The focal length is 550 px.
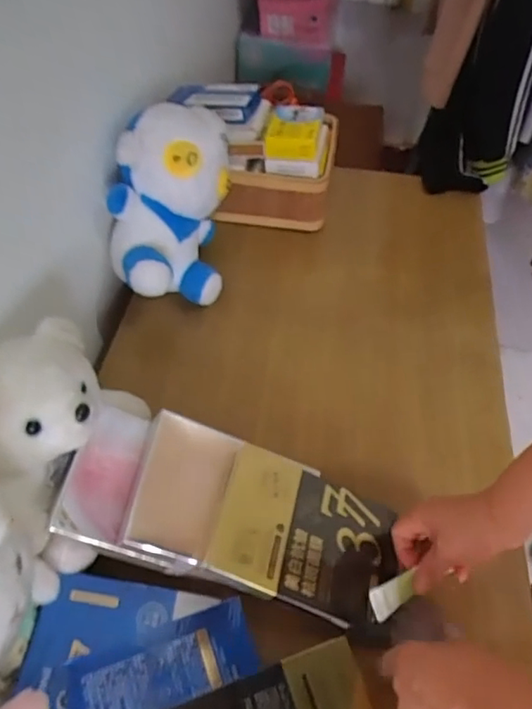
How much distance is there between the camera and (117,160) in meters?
0.685

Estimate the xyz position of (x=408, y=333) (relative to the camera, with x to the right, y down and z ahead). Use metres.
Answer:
(0.199, -0.030, 0.774)

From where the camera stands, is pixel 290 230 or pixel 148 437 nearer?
pixel 148 437

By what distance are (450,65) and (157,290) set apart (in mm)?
683

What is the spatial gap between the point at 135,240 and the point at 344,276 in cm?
31.3

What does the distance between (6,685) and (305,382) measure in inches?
17.52

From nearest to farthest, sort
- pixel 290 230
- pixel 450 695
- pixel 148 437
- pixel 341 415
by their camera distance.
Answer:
pixel 450 695 < pixel 148 437 < pixel 341 415 < pixel 290 230

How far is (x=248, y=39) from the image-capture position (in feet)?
4.717

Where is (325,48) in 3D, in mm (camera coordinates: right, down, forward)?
(163, -836, 1512)

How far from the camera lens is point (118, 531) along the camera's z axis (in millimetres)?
496

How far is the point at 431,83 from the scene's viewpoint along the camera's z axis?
3.336ft

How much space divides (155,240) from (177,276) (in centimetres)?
5.4

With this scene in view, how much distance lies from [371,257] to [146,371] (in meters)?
0.393

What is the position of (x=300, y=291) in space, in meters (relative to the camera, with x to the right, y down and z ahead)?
(0.051, -0.093, 0.817)

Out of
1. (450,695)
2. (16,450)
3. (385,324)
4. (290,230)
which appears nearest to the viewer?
(450,695)

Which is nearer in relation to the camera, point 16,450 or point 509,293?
point 16,450

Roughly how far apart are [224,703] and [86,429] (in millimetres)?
247

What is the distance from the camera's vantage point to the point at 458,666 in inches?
16.35

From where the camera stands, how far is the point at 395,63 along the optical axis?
1.305 meters

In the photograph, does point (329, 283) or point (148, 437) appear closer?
point (148, 437)

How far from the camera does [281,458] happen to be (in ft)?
1.825

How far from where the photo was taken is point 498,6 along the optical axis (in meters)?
0.839

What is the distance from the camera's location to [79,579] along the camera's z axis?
1.612ft
